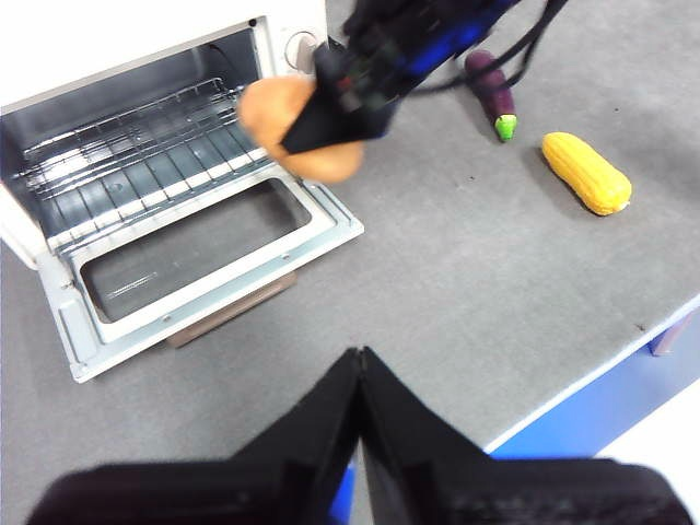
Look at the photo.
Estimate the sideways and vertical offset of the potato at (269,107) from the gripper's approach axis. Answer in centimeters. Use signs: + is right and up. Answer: -6.8, 5.0
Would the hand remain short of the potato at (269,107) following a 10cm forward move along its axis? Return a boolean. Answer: true
